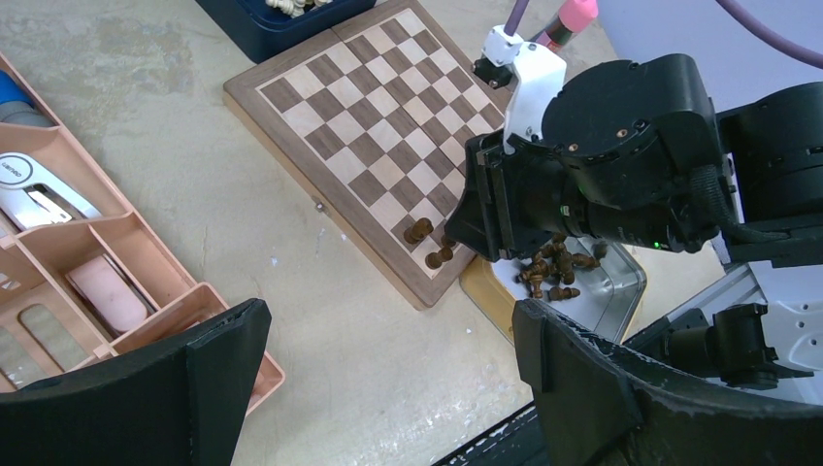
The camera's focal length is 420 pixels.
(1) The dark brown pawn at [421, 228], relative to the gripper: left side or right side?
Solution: right
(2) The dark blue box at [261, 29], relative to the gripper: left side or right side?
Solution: left
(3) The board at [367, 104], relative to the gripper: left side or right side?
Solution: left
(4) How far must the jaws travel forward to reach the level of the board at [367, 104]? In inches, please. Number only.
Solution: 12.8
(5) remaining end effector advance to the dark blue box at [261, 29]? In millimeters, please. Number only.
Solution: 325
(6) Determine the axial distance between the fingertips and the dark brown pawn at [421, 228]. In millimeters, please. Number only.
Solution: 195
